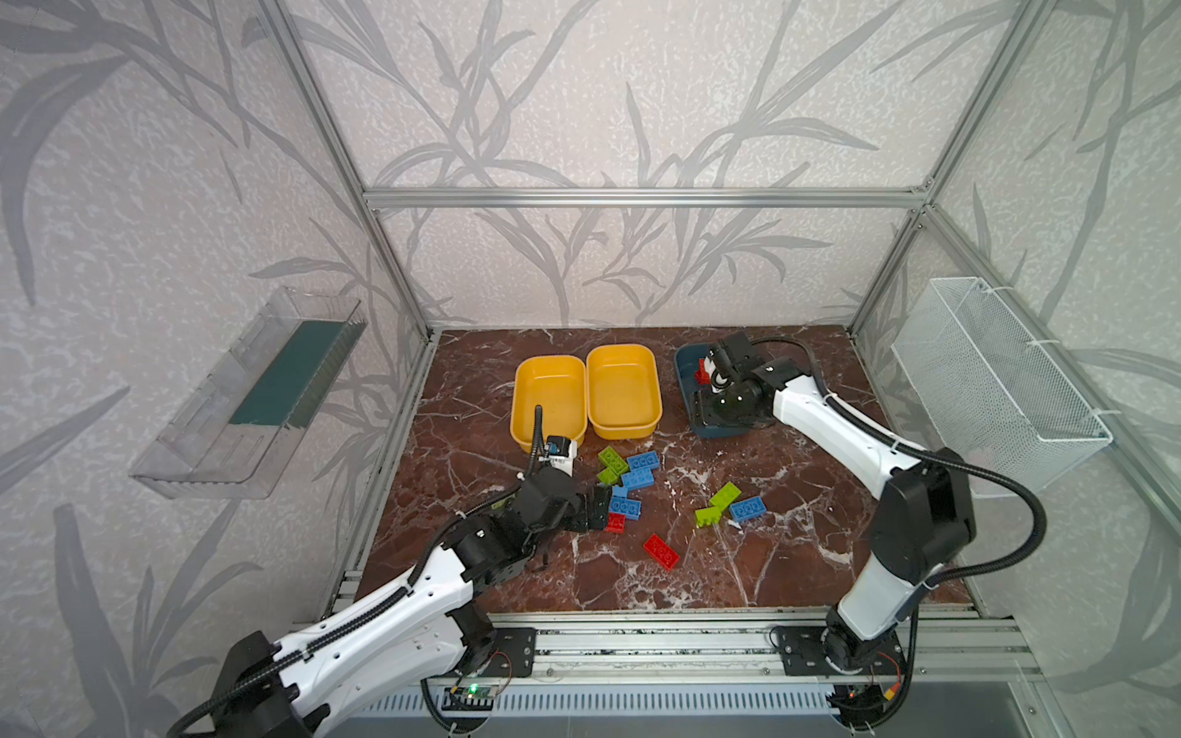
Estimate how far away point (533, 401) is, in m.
1.088
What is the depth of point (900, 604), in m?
0.564
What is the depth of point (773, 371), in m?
0.635
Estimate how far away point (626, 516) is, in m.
0.889
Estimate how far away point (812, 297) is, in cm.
120.4
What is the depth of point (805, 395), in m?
0.586
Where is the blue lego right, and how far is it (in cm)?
(747, 508), 89.4 cm
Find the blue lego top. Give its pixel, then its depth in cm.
(644, 460), 95.6 cm
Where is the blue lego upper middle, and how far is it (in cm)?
(636, 478), 93.9 cm
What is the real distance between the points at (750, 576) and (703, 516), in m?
0.131
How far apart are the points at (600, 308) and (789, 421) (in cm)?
71.9
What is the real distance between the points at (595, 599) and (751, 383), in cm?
48.1
